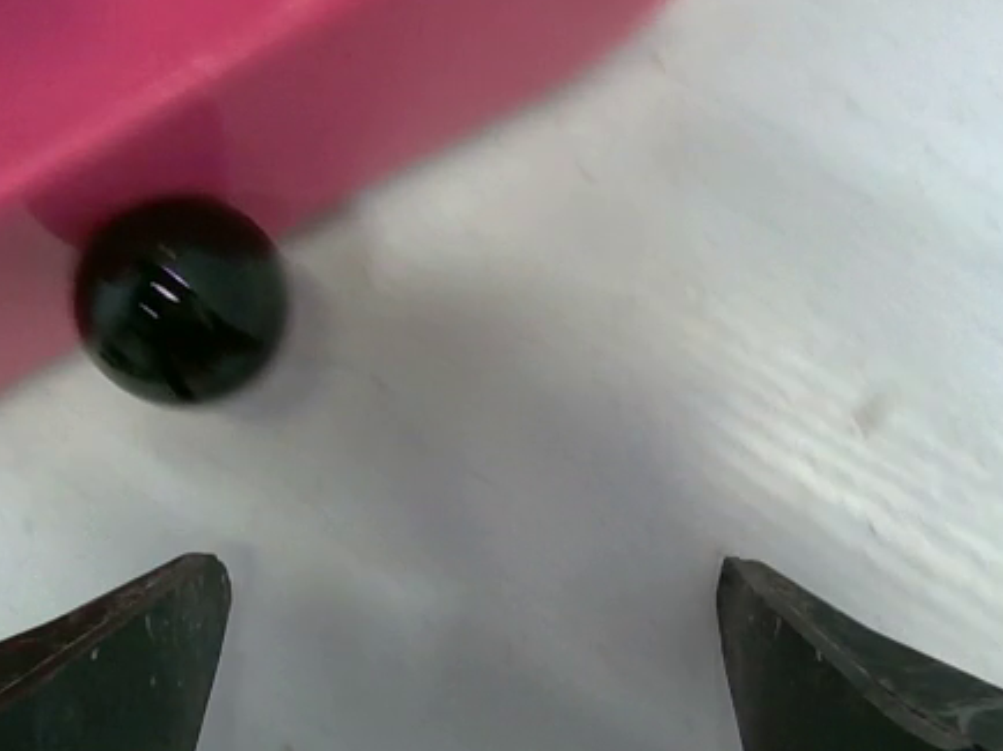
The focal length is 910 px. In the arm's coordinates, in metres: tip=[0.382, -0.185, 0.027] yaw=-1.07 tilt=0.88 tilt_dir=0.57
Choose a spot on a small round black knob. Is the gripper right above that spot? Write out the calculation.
Small round black knob: at (179, 299)
Spot straight below the gripper: (475, 570)
Error right in the picture ≈ -0.037 m
Error up in the picture ≈ 0.041 m
Picture right, in the arm's axes = (cos(yaw), sin(yaw)) = (cos(-1.07), sin(-1.07)) = (0.480, -0.877)
Picture up, in the arm's axes = (-sin(yaw), cos(yaw)) = (0.877, 0.480)
Move = error right × picture right + error up × picture up = -0.037 × (0.480, -0.877) + 0.041 × (0.877, 0.480) = (0.018, 0.052) m
New position = tip + move = (0.382, -0.185) + (0.018, 0.052) = (0.400, -0.133) m
Distance to move = √(0.018² + 0.052²) = 0.055 m
Lined up (within 0.02 m)? 0.055 ≥ 0.02, so no
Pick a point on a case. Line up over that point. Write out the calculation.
Case: at (125, 51)
Spot straight below the gripper: (475, 570)
Error right in the picture ≈ -0.064 m
Error up in the picture ≈ 0.093 m
Picture right, in the arm's axes = (cos(yaw), sin(yaw)) = (cos(-1.07), sin(-1.07)) = (0.480, -0.877)
Picture up, in the arm's axes = (-sin(yaw), cos(yaw)) = (0.877, 0.480)
Move = error right × picture right + error up × picture up = -0.064 × (0.480, -0.877) + 0.093 × (0.877, 0.480) = (0.051, 0.101) m
New position = tip + move = (0.382, -0.185) + (0.051, 0.101) = (0.433, -0.084) m
Distance to move = √(0.051² + 0.101²) = 0.113 m
Already lined up (within 0.02 m)? 0.113 ≥ 0.02, so no
